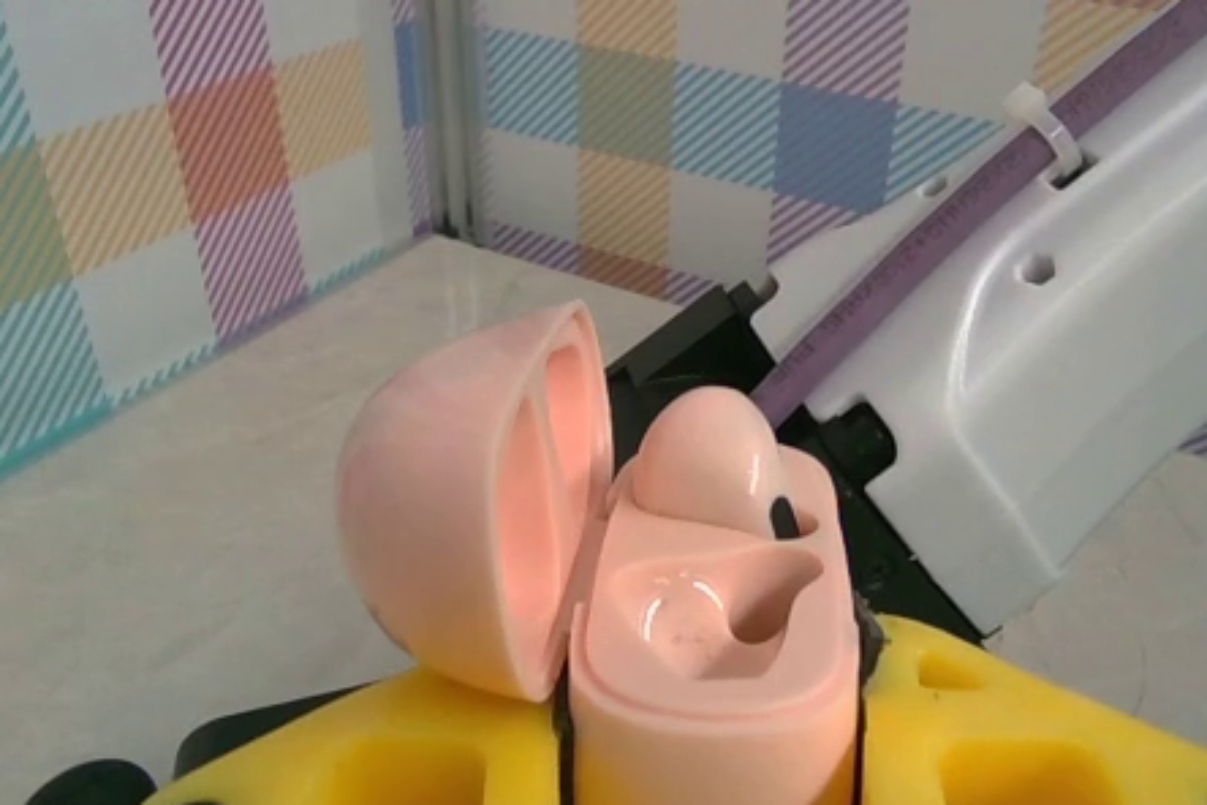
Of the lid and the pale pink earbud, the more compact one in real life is the pale pink earbud.
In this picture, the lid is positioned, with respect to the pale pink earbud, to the left.
